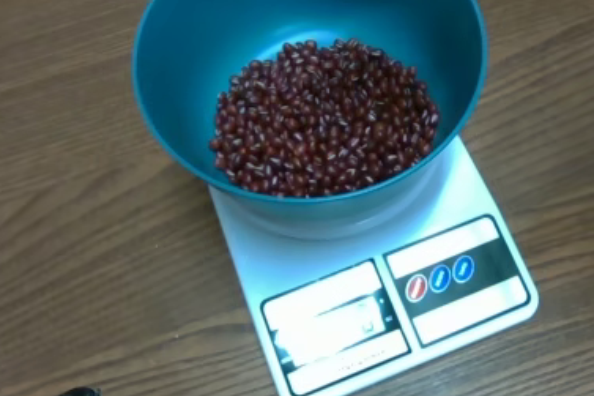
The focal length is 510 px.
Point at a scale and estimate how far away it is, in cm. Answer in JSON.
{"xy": [380, 294], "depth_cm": 28.2}
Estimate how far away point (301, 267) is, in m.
0.285
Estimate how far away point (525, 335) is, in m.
0.291
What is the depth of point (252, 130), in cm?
28.1
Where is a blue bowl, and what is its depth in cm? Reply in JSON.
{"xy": [240, 2], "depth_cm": 29.0}
